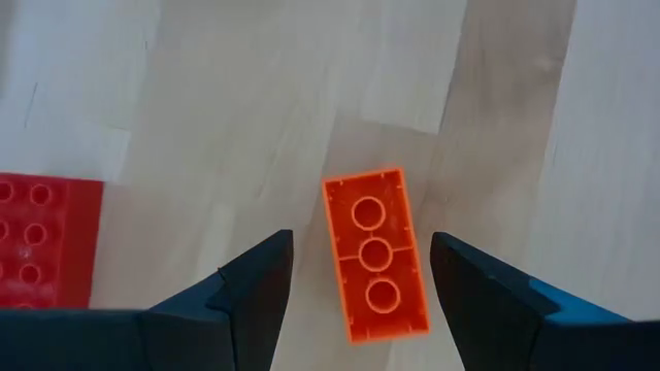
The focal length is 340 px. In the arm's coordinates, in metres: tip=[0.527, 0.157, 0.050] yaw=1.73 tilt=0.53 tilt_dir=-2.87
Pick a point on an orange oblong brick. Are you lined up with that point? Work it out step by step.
Orange oblong brick: pixel (373, 256)
Spot straight below the gripper: (363, 247)
Gap right in the image: about 0.004 m
Gap up in the image: about -0.004 m
Image right, in the arm's axes = (cos(yaw), sin(yaw)) = (cos(1.73), sin(1.73)) = (-0.159, 0.987)
Image up, in the arm's axes = (-sin(yaw), cos(yaw)) = (-0.987, -0.159)
Move = gap right * image right + gap up * image up = 0.004 * (-0.159, 0.987) + (-0.004) * (-0.987, -0.159) = (0.003, 0.005) m
Target = tip + move = (0.527, 0.157) + (0.003, 0.005) = (0.530, 0.162) m
Length of the move = sqrt(0.003^2 + 0.005^2) = 0.006 m
Lined up (within 0.02 m)? 0.006 < 0.02, so yes
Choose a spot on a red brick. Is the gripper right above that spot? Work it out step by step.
Red brick: pixel (41, 242)
Spot straight below the gripper: (363, 247)
Gap right in the image: about -0.134 m
Gap up in the image: about 0.001 m
Image right, in the arm's axes = (cos(yaw), sin(yaw)) = (cos(1.73), sin(1.73)) = (-0.159, 0.987)
Image up, in the arm's axes = (-sin(yaw), cos(yaw)) = (-0.987, -0.159)
Move = gap right * image right + gap up * image up = -0.134 * (-0.159, 0.987) + 0.001 * (-0.987, -0.159) = (0.020, -0.132) m
Target = tip + move = (0.527, 0.157) + (0.020, -0.132) = (0.547, 0.025) m
Length of the move = sqrt(0.020^2 + (-0.132)^2) = 0.134 m
Lined up (within 0.02 m)? 0.134 >= 0.02, so no
